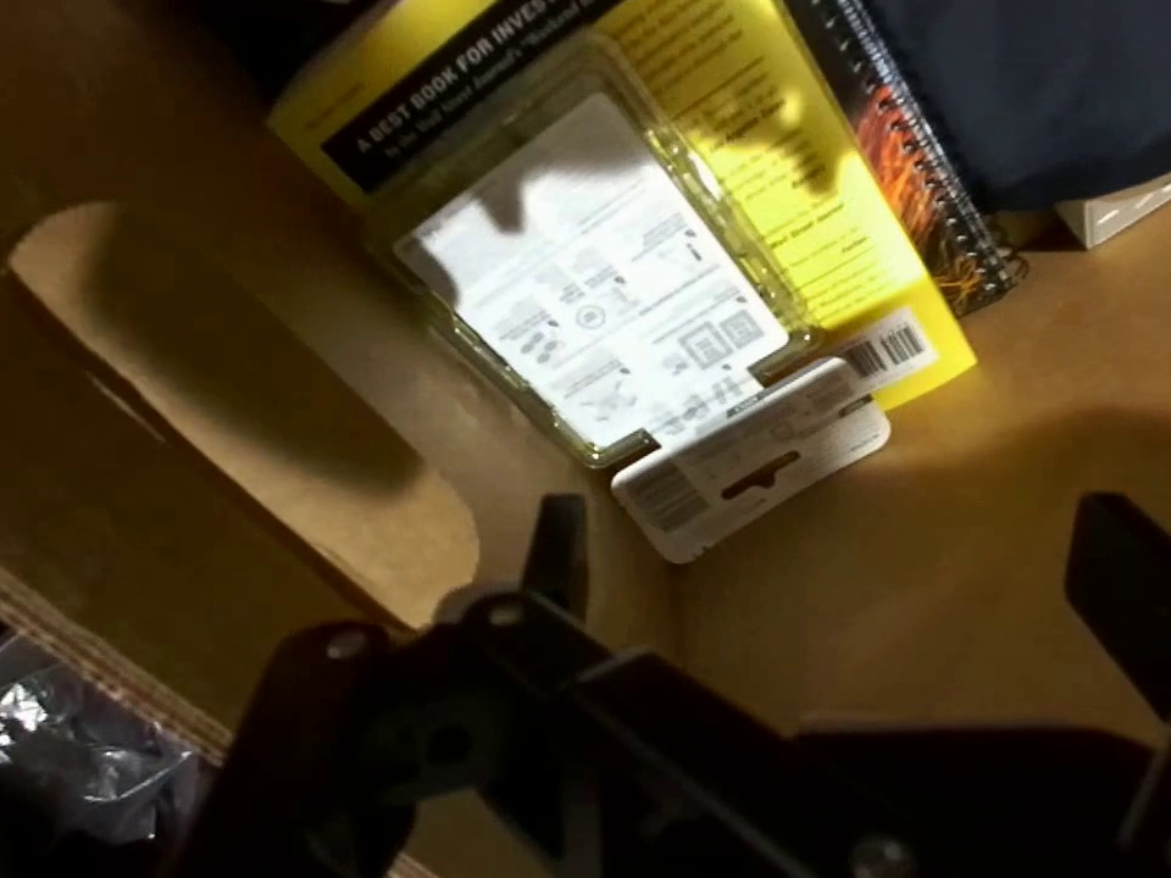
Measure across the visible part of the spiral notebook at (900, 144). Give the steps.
Real span ≈ 2.4 cm
Edge pixels: (869, 164), (929, 127)
Span in the image = √((929 − 869)² + (164 − 127)²) = 70 px
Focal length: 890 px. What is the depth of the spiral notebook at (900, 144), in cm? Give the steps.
Distance from the camera = focal length × real span ÷ span in the image = 890 × 2.4 ÷ 70 = 30.5 cm
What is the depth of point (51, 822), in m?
0.346
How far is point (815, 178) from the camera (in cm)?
28.2
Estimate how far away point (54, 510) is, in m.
0.132
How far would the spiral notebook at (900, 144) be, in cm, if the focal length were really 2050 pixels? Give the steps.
Distance from the camera = focal length × real span ÷ span in the image = 2050 × 2.4 ÷ 70 = 70.3 cm
